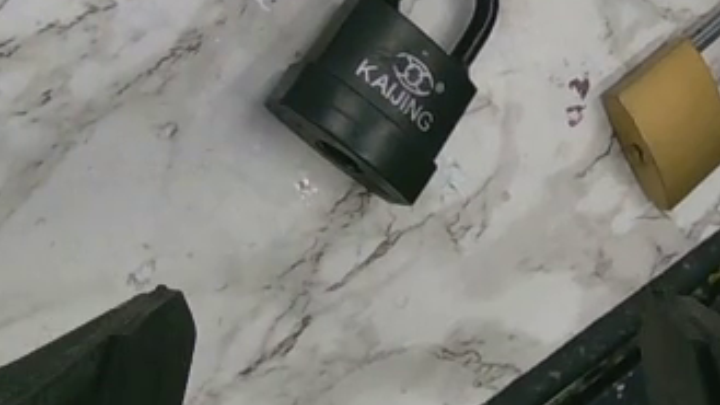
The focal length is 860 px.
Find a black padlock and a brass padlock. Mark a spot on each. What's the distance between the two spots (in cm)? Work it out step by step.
Black padlock: pixel (375, 97), depth ~ 26.9 cm
Brass padlock: pixel (672, 123), depth ~ 34.4 cm
Difference across the image ~ 11.3 cm
Depth difference = 34.4 - 26.9 = 7.5 cm
Distance = sqrt(difference across the image**2 + depth difference**2) = sqrt(11.3**2 + 7.5**2) = 13.6 cm
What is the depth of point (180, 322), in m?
0.144
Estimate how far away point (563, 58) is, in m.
0.335
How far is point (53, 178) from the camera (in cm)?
25.2
